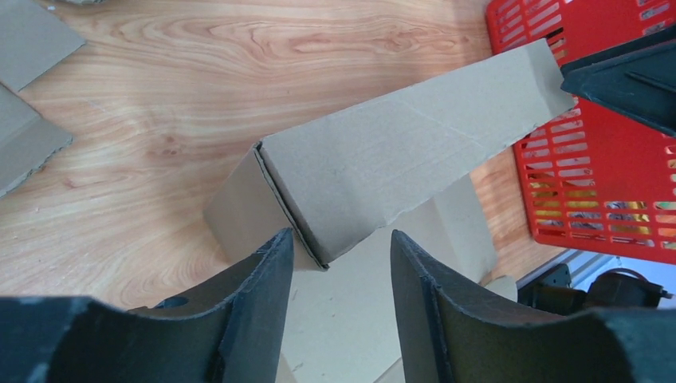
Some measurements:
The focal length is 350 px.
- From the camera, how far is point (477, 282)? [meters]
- 0.467 m.
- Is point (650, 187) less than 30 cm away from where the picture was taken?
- No.
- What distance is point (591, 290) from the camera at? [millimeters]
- 441 mm.
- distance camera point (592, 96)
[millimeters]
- 242 mm.
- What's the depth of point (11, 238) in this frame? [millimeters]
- 233 mm.
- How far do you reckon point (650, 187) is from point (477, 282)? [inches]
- 8.8 in.
